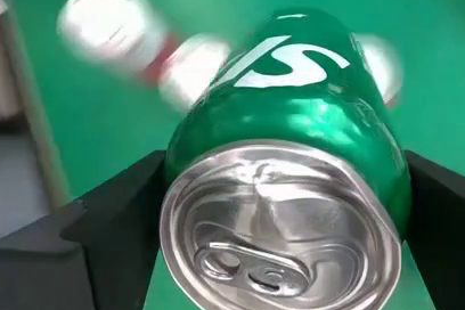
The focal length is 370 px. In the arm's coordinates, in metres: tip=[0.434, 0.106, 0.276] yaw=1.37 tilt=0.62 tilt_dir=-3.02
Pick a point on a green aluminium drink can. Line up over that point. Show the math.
Green aluminium drink can: at (283, 151)
Spot straight below the gripper: (288, 171)
Offset right in the picture ≈ 0.004 m
Offset up in the picture ≈ 0.002 m
Picture right, in the arm's axes = (cos(yaw), sin(yaw)) = (cos(1.37), sin(1.37)) = (0.199, 0.980)
Picture up, in the arm's axes = (-sin(yaw), cos(yaw)) = (-0.980, 0.199)
Move = offset right * picture right + offset up * picture up = 0.004 * (0.199, 0.980) + 0.002 * (-0.980, 0.199) = (-0.001, 0.004) m
Target = tip + move = (0.434, 0.106) + (-0.001, 0.004) = (0.433, 0.110) m
Distance to move = sqrt((-0.001)^2 + 0.004^2) = 0.004 m
Lined up before the move (within 0.02 m)? 0.004 < 0.02, so yes
